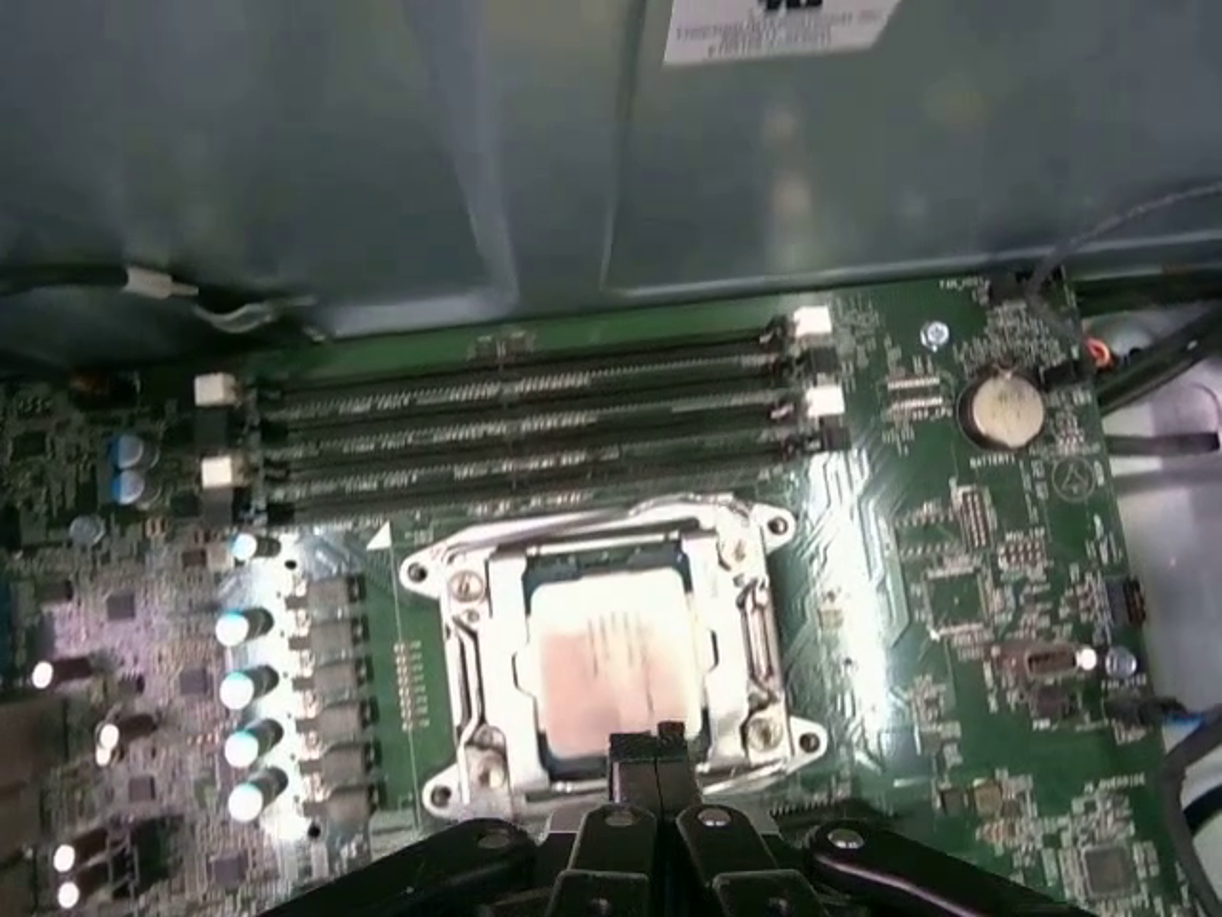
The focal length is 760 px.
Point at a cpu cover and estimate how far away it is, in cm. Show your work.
Location: (489, 658)
Endpoints: (447, 677), (776, 633)
Size in pixels = √((776 − 447)² + (677 − 633)²) = 332 px
Real size ≈ 8.3 cm
Distance from the camera = focal length × real size ÷ size in pixels = 760 × 8.3 ÷ 332 = 19.0 cm
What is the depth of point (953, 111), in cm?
12.8
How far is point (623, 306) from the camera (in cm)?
20.4
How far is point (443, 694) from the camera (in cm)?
19.1
